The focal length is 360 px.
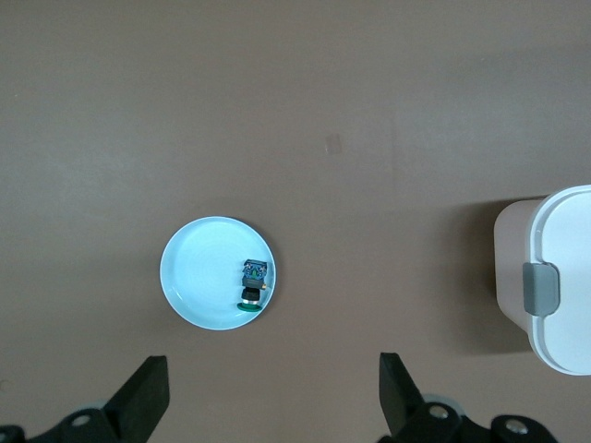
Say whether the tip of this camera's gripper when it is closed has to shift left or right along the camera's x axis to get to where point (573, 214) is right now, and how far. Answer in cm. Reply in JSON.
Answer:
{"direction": "right", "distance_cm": 33.0}

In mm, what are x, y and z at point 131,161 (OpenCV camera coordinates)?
(-266, -102, 569)

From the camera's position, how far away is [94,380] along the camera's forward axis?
60.6cm

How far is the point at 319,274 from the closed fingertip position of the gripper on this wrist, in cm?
42.1

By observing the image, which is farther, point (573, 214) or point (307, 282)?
point (307, 282)

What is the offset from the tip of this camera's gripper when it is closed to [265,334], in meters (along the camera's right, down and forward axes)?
(-0.045, 0.119, 0.430)

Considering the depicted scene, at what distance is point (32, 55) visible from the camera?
1.817 feet

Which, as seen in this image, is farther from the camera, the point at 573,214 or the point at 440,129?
the point at 440,129

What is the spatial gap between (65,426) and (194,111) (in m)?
0.526

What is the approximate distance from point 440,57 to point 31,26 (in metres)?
0.632

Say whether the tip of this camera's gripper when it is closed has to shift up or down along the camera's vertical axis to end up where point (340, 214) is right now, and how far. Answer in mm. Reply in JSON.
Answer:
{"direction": "up", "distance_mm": 80}

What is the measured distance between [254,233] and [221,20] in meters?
0.332

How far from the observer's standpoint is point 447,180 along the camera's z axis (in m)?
0.565

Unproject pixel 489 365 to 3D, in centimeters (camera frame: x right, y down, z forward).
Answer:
(32.0, 23.5, 59.4)

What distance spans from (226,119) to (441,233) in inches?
15.25

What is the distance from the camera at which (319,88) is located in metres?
0.553

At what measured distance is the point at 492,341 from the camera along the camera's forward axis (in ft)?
1.936

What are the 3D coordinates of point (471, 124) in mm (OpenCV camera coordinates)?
(270, -158, 556)

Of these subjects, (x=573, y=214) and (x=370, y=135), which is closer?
(x=573, y=214)

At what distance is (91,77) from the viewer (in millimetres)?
556

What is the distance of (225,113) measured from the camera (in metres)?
0.559

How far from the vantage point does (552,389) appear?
597 millimetres

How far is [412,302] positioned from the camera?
0.585 meters

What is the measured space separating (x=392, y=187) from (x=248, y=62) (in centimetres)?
29.8

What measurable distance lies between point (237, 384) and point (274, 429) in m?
0.103
